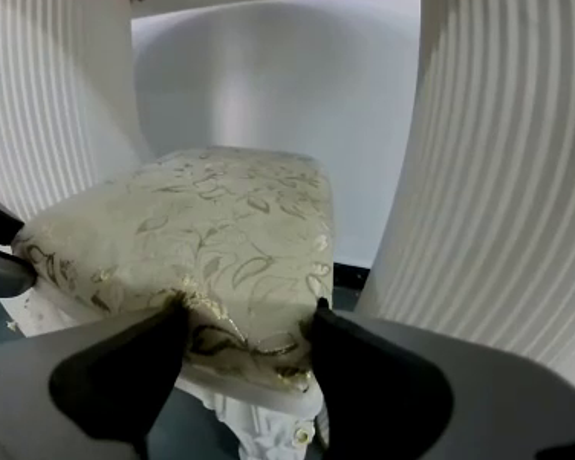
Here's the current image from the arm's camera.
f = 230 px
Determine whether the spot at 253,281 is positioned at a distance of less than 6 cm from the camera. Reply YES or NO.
NO
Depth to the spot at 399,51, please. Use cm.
37.2 cm
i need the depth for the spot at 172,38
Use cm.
41.4 cm
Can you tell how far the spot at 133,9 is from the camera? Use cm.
28.1 cm
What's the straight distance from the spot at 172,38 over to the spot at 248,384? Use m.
0.689 m
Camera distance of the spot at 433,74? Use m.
0.136 m
